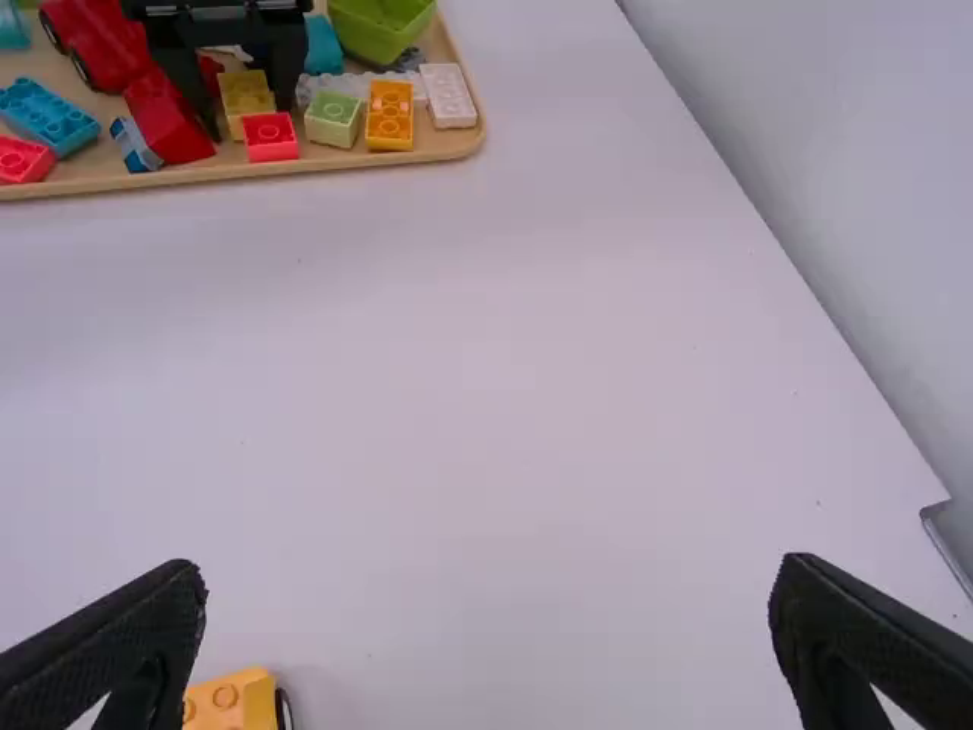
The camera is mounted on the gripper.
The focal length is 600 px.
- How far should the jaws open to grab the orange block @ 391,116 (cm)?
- 3.3 cm
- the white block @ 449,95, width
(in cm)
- 3.2 cm
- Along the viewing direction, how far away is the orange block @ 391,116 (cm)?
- 41.8 cm
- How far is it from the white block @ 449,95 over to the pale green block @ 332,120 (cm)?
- 9.9 cm
